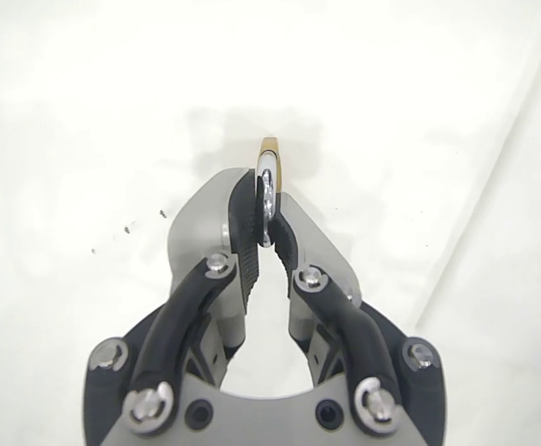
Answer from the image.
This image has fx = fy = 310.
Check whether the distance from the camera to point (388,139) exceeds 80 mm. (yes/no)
Yes
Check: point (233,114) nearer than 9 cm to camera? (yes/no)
No
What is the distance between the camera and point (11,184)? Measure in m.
Maybe 0.167 m.
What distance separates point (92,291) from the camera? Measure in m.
0.191 m, roughly.
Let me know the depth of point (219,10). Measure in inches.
Point (219,10) sits about 5.5 in away.
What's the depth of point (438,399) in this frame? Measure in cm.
The camera is 6.9 cm from point (438,399).
